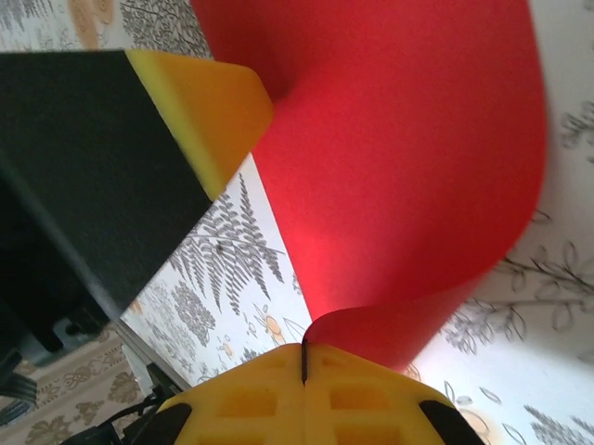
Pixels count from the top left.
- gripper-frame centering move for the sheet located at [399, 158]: 2.4 cm to the right, 4.8 cm up
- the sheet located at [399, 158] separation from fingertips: 5.7 cm
